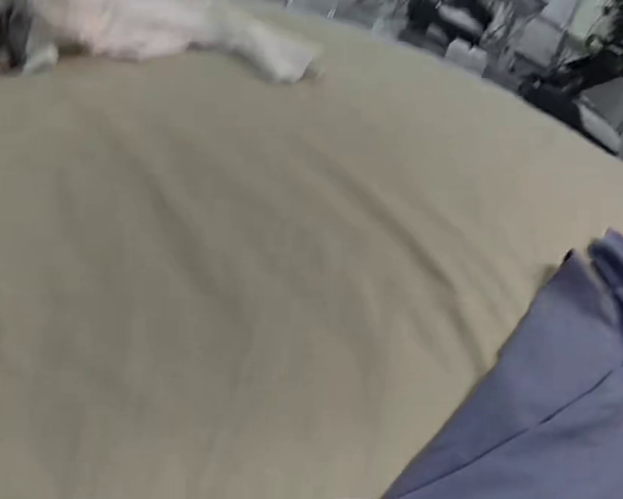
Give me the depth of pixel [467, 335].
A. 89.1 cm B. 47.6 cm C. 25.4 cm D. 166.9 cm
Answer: C
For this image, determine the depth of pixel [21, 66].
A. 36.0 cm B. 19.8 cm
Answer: A
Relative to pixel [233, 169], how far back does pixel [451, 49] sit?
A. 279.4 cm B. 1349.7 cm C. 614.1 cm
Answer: A
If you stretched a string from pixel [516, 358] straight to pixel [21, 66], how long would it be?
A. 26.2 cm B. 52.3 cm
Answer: B
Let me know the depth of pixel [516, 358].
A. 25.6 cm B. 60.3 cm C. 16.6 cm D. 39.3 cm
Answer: A
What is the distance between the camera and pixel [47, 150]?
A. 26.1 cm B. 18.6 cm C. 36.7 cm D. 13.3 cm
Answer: A
